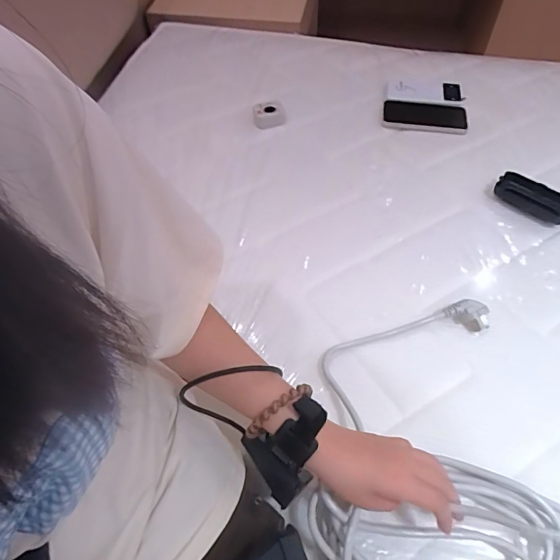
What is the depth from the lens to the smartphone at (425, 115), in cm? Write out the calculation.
Opposite edges: (383, 113), (467, 120)
True span across the view ≈ 16.2 cm
Span in pixels = √((467 − 383)² + (120 − 113)²) = 84 px
Focal length ≈ 430 px
Distance = focal length × true span / span in pixels = 430 × 16.2 / 84 = 82.9 cm
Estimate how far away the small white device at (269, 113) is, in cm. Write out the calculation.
Opposite edges: (252, 114), (285, 114)
True span across the view ≈ 6.3 cm
Span in pixels = 285 − 252 = 33 px
Distance = focal length × true span / span in pixels = 430 × 6.3 / 33 = 82.1 cm
